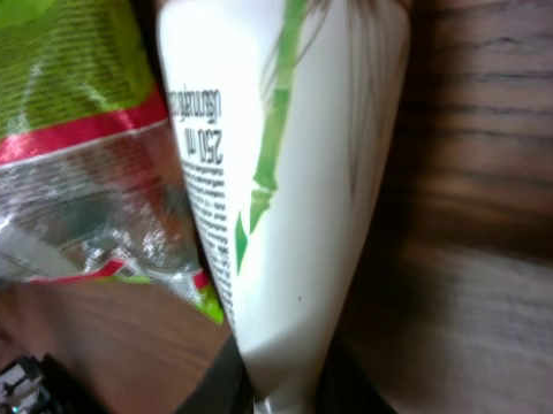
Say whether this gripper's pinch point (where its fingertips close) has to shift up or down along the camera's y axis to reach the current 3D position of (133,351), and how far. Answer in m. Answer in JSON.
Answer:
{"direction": "down", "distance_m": 0.078}

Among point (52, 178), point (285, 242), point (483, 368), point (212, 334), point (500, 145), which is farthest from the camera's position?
point (212, 334)

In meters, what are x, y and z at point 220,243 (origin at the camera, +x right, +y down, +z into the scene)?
(-0.010, 0.006, 0.066)

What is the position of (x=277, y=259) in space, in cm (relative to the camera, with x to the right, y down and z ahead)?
(0.0, 0.9, 6.2)

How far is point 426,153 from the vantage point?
92 millimetres

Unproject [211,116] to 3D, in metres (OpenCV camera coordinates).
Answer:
(-0.010, -0.015, 0.060)

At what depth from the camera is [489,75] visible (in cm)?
7.8

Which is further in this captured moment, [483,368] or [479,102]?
[483,368]

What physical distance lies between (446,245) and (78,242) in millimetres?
139

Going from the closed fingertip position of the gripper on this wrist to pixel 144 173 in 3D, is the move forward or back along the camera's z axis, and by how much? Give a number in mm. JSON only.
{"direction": "forward", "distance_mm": 49}

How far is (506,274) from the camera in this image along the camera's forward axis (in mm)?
91

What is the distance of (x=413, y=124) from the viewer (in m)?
0.092

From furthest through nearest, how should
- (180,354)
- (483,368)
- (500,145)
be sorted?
(180,354)
(483,368)
(500,145)

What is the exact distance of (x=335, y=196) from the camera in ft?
0.196

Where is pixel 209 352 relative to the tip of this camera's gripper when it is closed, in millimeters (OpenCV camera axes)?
(-39, 47, 114)

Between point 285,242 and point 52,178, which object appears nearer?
point 285,242

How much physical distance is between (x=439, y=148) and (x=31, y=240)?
0.153m

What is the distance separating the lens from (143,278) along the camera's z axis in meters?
0.182

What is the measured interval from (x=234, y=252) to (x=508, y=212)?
6.5cm

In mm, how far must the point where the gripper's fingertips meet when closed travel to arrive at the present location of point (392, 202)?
47

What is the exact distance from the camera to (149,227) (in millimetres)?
153

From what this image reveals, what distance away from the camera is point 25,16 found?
125mm

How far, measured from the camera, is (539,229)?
0.082 m

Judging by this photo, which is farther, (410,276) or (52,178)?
(52,178)

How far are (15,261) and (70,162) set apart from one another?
59 mm

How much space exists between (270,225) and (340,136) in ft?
0.059

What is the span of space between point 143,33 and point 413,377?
0.515 ft
